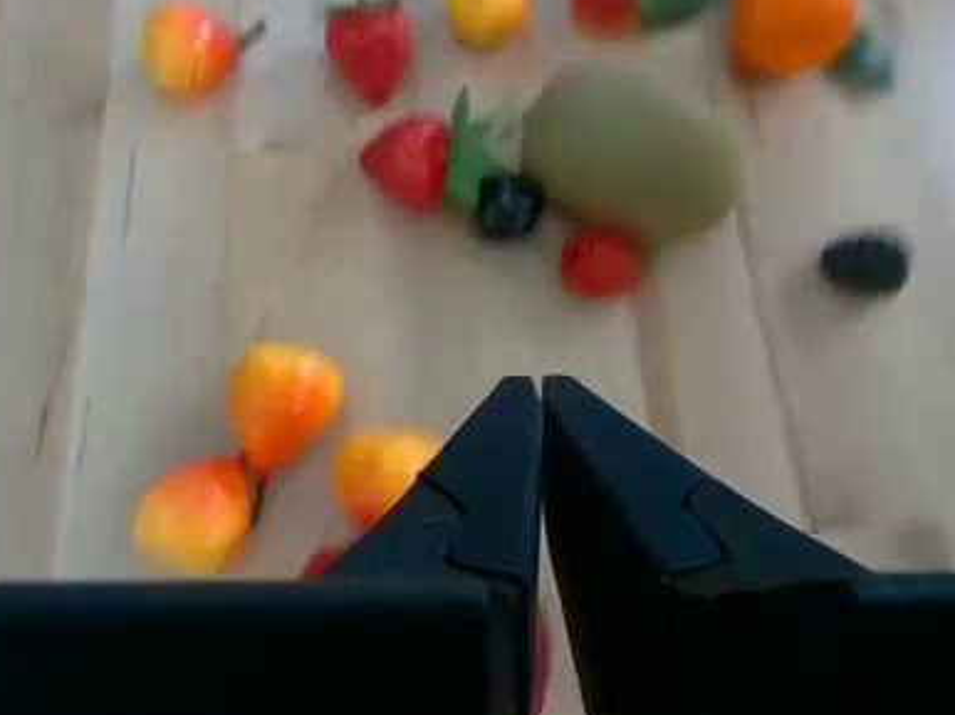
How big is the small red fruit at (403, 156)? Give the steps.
Physical span ≈ 2.9 cm
Edges: (398, 204), (409, 116)
Span in pixels = sqrt((409 - 398)^2 + (204 - 116)^2) = 89 px
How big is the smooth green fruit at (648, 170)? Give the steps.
Physical span ≈ 6.8 cm
Edges: (534, 103), (722, 214)
Span in pixels = sqrt((722 - 534)^2 + (214 - 103)^2) = 218 px
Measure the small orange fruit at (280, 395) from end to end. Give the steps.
Physical span ≈ 3.2 cm
Edges: (240, 440), (320, 352)
Span in pixels = sqrt((320 - 240)^2 + (440 - 352)^2) = 119 px
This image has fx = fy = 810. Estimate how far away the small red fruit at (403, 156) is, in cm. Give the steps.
Depth = focal length * physical span / span in pixels = 810 * 2.9 / 89 = 26.4 cm
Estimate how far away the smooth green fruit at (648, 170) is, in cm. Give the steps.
Depth = focal length * physical span / span in pixels = 810 * 6.8 / 218 = 25.3 cm
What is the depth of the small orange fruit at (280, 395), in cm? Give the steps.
Depth = focal length * physical span / span in pixels = 810 * 3.2 / 119 = 21.8 cm
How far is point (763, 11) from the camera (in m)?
0.282
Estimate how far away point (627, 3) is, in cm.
30.0
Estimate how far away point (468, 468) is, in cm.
7.7
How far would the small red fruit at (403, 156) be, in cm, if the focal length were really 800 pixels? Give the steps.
Depth = focal length * physical span / span in pixels = 800 * 2.9 / 89 = 26.1 cm
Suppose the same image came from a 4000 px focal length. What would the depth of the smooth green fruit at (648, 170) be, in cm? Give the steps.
Depth = focal length * physical span / span in pixels = 4000 * 6.8 / 218 = 124.8 cm
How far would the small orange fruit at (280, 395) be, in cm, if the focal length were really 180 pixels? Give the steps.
Depth = focal length * physical span / span in pixels = 180 * 3.2 / 119 = 4.8 cm
